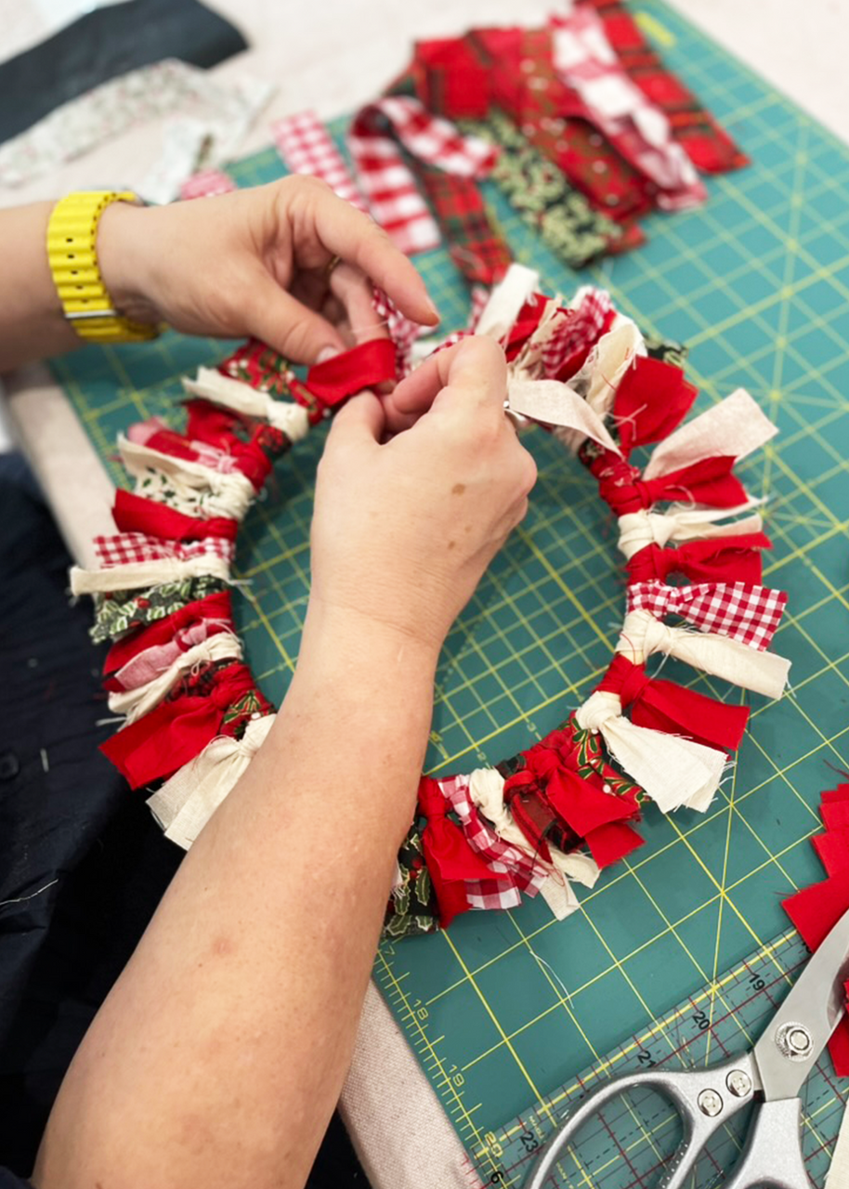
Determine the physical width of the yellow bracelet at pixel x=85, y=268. approx. 1.9 cm
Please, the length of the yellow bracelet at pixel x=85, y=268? approx. 6.3 cm
